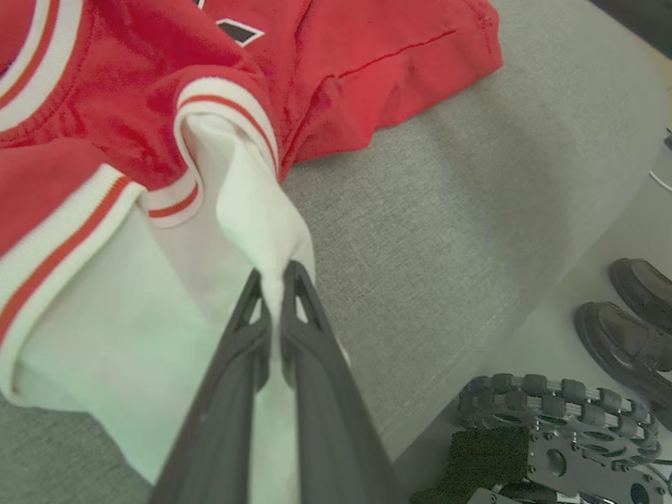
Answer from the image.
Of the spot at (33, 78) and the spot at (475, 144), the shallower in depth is the spot at (33, 78).
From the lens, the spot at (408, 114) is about 24.5 cm away.
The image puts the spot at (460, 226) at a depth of 24.0 cm.
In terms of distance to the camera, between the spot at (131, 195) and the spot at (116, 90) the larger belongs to the spot at (116, 90).
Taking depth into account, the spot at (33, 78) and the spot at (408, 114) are 19.4 cm apart.
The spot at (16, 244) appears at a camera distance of 9.2 cm.
